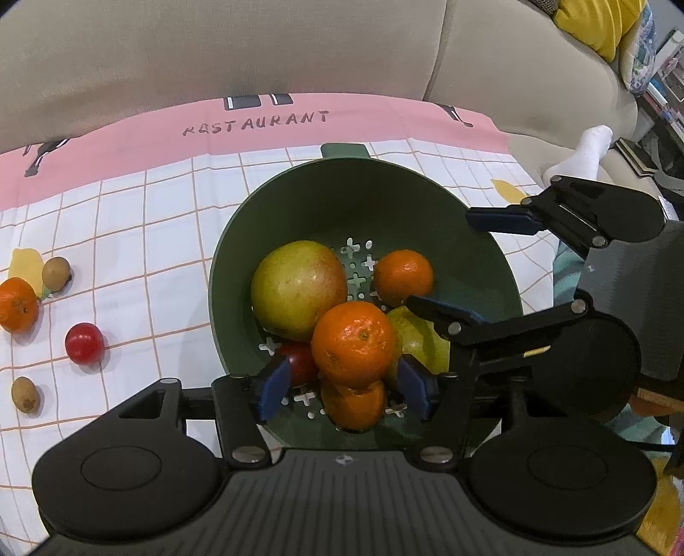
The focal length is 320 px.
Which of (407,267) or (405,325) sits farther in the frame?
(407,267)

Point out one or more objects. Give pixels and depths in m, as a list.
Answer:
- green colander bowl [308, 205]: 0.210 m
- large yellow-green fruit [299, 288]: 0.181 m
- red fruit [301, 363]: 0.192 m
- pear [423, 347]: 0.186 m
- orange [355, 342]: 0.156 m

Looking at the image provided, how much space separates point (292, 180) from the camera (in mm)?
186

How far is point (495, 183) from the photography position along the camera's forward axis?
38.6 cm

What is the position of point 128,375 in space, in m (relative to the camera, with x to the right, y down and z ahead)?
(-0.150, 0.062, 0.179)

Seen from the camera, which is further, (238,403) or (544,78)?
(544,78)

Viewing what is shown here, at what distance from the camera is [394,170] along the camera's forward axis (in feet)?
0.693

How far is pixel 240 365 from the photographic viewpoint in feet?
0.501

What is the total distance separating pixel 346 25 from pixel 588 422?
0.454 m

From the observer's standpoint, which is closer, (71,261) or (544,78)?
(71,261)

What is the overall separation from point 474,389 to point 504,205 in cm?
35.1

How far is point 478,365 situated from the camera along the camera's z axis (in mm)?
128

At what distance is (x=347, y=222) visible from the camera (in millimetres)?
245

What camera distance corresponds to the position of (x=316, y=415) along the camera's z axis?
20.4 centimetres

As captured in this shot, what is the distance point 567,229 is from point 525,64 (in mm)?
528

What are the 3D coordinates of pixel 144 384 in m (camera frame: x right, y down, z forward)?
(-0.137, 0.068, 0.180)

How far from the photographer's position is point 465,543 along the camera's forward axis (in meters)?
0.036

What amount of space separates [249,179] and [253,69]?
0.178 m
